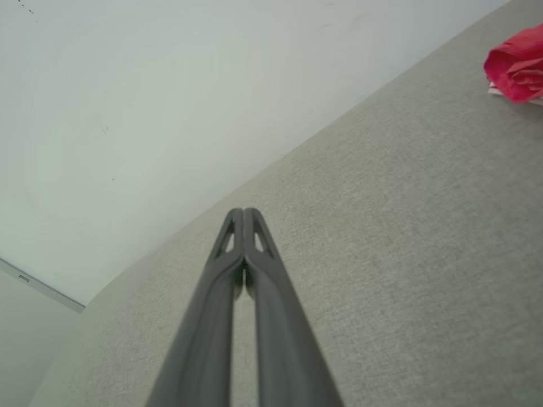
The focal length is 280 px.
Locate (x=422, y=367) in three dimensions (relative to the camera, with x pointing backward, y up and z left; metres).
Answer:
(-0.160, -0.091, -0.083)

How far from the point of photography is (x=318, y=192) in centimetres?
31.5

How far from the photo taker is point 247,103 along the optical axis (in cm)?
58.2

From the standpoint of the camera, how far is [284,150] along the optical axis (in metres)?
0.640

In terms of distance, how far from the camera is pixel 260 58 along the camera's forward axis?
1.749ft

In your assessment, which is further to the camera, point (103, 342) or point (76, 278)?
point (76, 278)

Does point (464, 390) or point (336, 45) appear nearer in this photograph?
point (464, 390)

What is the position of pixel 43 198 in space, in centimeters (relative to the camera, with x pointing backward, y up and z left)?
(-72.8, 1.6, 66.1)

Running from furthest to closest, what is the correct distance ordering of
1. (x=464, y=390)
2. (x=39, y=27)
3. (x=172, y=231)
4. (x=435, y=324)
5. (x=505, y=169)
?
(x=172, y=231)
(x=39, y=27)
(x=505, y=169)
(x=435, y=324)
(x=464, y=390)

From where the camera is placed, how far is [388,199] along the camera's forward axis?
248 millimetres

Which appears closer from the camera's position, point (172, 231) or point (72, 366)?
point (72, 366)

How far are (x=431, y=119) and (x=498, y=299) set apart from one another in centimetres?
18.6

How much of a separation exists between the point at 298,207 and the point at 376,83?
38.2 centimetres

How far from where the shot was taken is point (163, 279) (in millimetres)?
427

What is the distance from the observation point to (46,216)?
2.515 feet

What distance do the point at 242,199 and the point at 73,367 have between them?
412 mm

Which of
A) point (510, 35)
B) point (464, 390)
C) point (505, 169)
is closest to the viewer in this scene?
point (464, 390)

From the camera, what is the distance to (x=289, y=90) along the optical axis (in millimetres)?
567

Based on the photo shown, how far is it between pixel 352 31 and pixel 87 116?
58.9 centimetres

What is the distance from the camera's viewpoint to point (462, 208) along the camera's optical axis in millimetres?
203

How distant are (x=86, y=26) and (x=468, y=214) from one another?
68.2 centimetres

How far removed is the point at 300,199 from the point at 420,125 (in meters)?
0.142

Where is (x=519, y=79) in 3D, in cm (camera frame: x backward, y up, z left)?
(-20.3, 8.7, -17.3)
